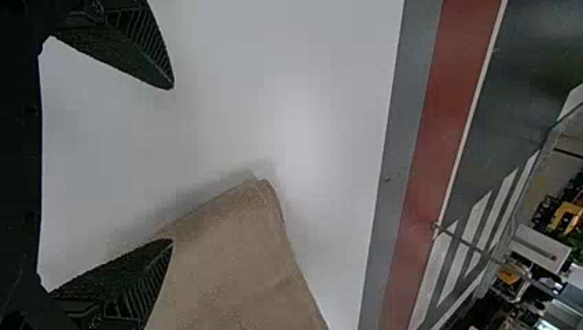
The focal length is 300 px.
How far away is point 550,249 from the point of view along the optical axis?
18.918 ft

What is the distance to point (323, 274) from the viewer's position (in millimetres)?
511

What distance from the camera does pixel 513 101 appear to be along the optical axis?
3.311m

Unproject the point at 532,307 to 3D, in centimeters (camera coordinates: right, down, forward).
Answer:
(540.3, 321.9, 661.0)

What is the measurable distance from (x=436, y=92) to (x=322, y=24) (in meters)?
2.137

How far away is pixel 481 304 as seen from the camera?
7177mm

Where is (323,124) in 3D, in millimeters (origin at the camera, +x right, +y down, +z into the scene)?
(39, -48, 362)

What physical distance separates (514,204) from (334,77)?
6.797 meters

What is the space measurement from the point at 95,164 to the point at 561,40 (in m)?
4.919

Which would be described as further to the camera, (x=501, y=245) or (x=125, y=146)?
(x=501, y=245)

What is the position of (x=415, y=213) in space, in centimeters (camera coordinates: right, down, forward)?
(118.1, 47.5, 282.1)

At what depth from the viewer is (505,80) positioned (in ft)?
9.541

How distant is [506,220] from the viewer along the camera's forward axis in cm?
578.0

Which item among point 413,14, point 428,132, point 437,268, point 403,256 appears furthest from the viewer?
point 437,268

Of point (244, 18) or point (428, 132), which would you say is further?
point (428, 132)

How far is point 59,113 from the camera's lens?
0.198m

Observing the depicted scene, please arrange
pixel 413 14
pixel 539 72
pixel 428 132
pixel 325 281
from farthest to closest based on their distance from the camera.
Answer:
pixel 539 72, pixel 428 132, pixel 413 14, pixel 325 281

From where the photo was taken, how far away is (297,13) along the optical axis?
27.9cm

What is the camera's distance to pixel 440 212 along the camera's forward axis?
324.9cm

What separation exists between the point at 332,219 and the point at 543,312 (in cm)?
877.8

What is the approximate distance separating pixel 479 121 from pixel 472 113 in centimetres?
27.8

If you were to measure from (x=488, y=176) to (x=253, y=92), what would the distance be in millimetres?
4447

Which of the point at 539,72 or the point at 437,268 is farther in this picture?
the point at 437,268
